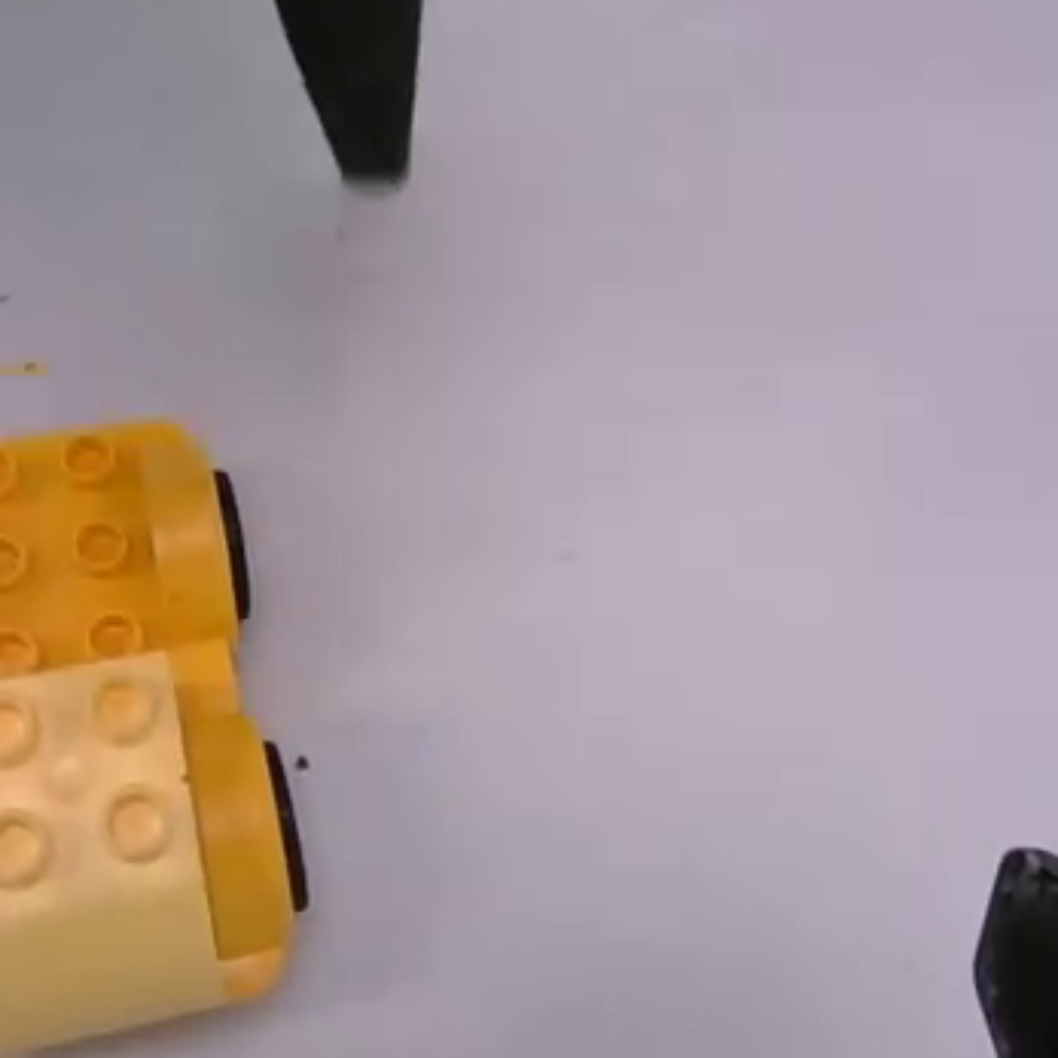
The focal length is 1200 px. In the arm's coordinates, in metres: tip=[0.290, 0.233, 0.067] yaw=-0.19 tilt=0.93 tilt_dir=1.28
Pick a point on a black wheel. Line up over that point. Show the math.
Black wheel: at (224, 486)
Going straight down, the gripper lands at: (316, 1011)
Error right in the image ≈ -0.020 m
Error up in the image ≈ 0.081 m
Image right, in the arm's axes = (cos(yaw), sin(yaw)) = (cos(-0.19), sin(-0.19)) = (0.982, -0.189)
Image up, in the arm's axes = (-sin(yaw), cos(yaw)) = (0.189, 0.982)
Move = error right × image right + error up × image up = -0.020 × (0.982, -0.189) + 0.081 × (0.189, 0.982) = (-0.004, 0.083) m
Goal = tip + move = (0.290, 0.233) + (-0.004, 0.083) = (0.286, 0.316) m
Length of the move = √((-0.004)² + 0.083²) = 0.083 m
Lined up to begin with (within 0.02 m)? 0.083 ≥ 0.02, so no
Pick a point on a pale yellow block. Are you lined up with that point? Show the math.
Pale yellow block: at (74, 846)
Going straight down, the gripper lands at: (316, 1011)
Error right in the image ≈ -0.035 m
Error up in the image ≈ 0.017 m
Image right, in the arm's axes = (cos(yaw), sin(yaw)) = (cos(-0.19), sin(-0.19)) = (0.982, -0.189)
Image up, in the arm's axes = (-sin(yaw), cos(yaw)) = (0.189, 0.982)
Move = error right × image right + error up × image up = -0.035 × (0.982, -0.189) + 0.017 × (0.189, 0.982) = (-0.031, 0.023) m
Goal = tip + move = (0.290, 0.233) + (-0.031, 0.023) = (0.259, 0.256) m
Length of the move = √((-0.031)² + 0.023²) = 0.039 m
Lined up (within 0.02 m)? 0.039 ≥ 0.02, so no
